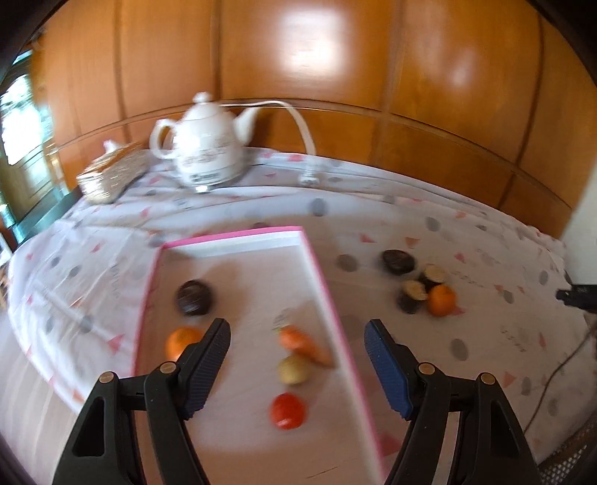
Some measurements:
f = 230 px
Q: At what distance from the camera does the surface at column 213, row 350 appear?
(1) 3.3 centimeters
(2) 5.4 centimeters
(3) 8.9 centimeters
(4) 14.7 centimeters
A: 3
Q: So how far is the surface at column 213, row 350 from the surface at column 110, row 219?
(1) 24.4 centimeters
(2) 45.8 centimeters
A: 2
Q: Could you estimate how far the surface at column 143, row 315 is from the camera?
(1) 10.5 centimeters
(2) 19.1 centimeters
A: 2
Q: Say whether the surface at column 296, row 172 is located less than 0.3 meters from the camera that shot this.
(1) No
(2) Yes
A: 1
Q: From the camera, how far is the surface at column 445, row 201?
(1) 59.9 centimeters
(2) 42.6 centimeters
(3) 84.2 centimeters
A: 2
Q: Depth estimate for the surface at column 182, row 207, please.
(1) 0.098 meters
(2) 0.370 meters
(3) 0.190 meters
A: 2
